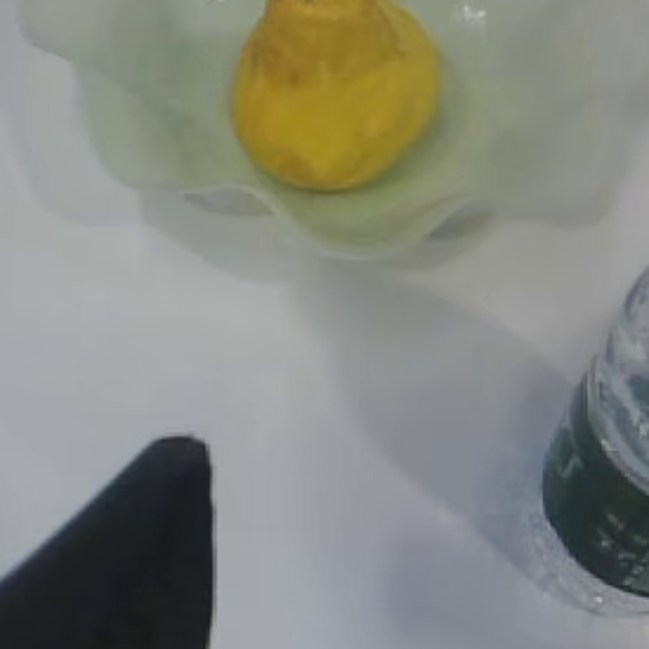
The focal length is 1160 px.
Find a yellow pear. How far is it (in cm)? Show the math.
Position in the image: (338, 79)
Endpoints: (248, 42), (426, 131)
Size in the image = √((426 − 248)² + (131 − 42)²) = 199 px
Actual size ≈ 6.8 cm
Distance from the camera = focal length × actual size ÷ size in the image = 1160 × 6.8 ÷ 199 = 39.6 cm
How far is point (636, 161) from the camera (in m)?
0.449
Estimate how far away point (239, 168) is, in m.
0.408
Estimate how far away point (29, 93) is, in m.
0.427
